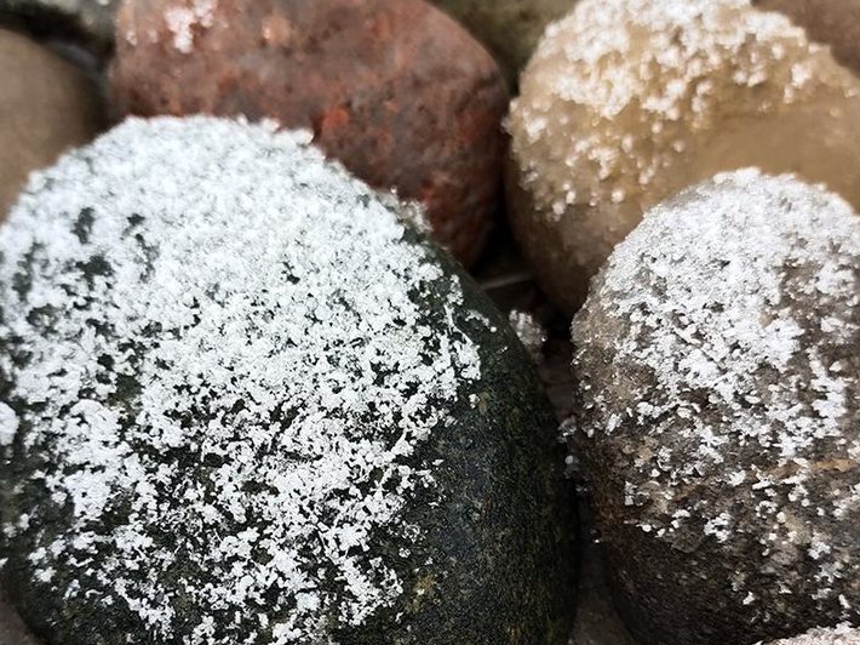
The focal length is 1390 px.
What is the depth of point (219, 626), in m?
0.169
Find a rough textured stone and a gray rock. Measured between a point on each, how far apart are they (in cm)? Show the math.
Rough textured stone: at (270, 462), depth ≈ 17.3 cm
Gray rock: at (778, 427), depth ≈ 16.8 cm
Difference in the image plane ≈ 6.2 cm
Depth difference = 17.3 − 16.8 = 0.5 cm
Total distance = √(difference in the image plane² + depth difference²) = √(6.2² + 0.5²) = 6.2 cm
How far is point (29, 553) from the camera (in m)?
0.179
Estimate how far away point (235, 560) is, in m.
0.170
